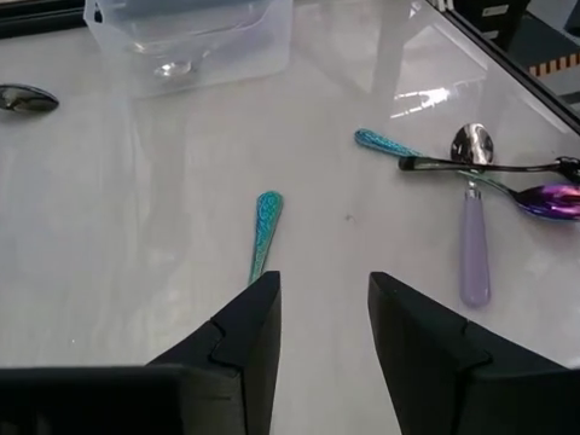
Q: An instruction says 'move ___ from the silver spoon at (25,98) to reach the teal-handled spoon at (270,199)' in the camera's view. Which word would make it wrong, left or right?
A: left
Q: If things can only be pushed leftward in the camera's view, which of the silver spoon at (25,98) or the teal-handled spoon at (270,199) should be pushed to widen the gap between them?
A: the silver spoon
